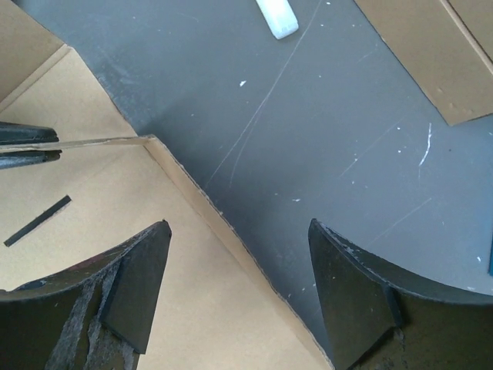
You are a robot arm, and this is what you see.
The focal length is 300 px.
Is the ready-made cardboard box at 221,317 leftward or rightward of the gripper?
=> Left.
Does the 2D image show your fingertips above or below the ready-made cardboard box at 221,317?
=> Above.
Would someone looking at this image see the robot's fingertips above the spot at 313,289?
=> Yes.
